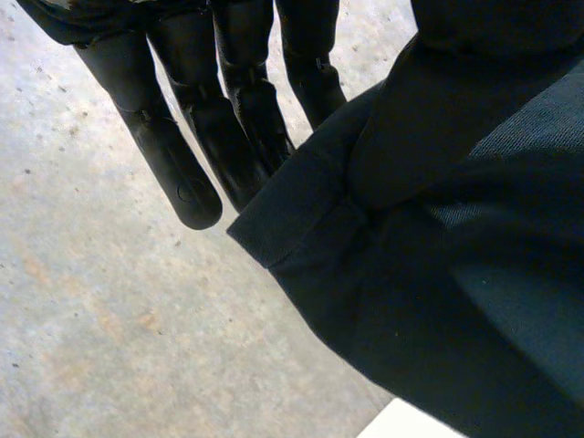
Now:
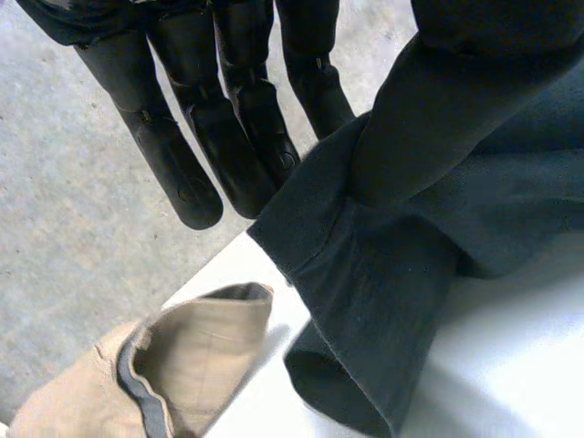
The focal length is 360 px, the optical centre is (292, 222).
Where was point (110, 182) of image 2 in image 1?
[235, 389]
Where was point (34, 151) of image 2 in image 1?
[178, 362]
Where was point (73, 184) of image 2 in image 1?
[204, 392]
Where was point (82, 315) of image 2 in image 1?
out of view
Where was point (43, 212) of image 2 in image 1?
[176, 419]
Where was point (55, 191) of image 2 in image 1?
[189, 398]
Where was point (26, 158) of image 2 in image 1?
[172, 368]
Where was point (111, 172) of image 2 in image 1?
[237, 380]
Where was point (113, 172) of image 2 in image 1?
[238, 380]
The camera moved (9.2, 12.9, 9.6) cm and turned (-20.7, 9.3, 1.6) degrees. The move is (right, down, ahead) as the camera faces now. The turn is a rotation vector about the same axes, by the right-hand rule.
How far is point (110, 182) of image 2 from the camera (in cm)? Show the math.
Match in image 1: (235, 389)
Lens distortion: small
Corrected for the turn = (235, 389) rotated by (20.7, -9.3, -1.6) degrees = (184, 254)
Disparity in x = 184 − 110 = 74 px
Pixels from centre = 184 − 292 = -108 px
Depth = (focal length × move right − pixels from centre × move ahead) ÷ disparity = (360 × 9.2 − (-108) × 9.6) ÷ 74 = (3312 − (-1036.8)) ÷ 74 = 4348.8 ÷ 74 = 58.8 cm
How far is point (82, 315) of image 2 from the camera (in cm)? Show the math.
Match in image 1: out of view, so can't triangulate
Depth by eye ≈ 58.9 cm
